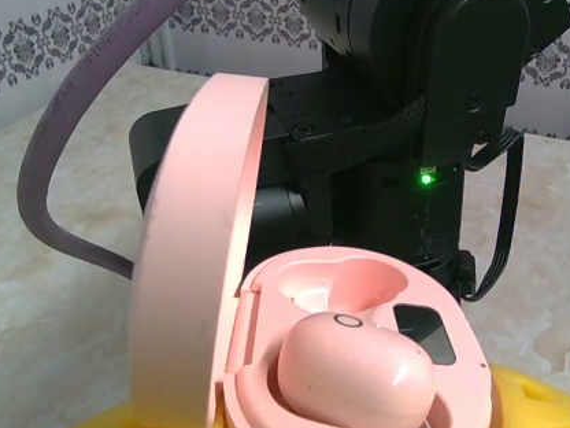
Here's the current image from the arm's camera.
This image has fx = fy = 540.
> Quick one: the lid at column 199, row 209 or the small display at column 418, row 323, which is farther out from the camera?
The small display.
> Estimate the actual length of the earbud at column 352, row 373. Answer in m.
0.022m.
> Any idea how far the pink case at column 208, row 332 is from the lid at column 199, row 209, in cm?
1.5cm.
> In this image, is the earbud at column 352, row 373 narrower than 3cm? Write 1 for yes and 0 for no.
1
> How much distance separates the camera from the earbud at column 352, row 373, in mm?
70mm.
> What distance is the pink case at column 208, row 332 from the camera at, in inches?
2.6in.
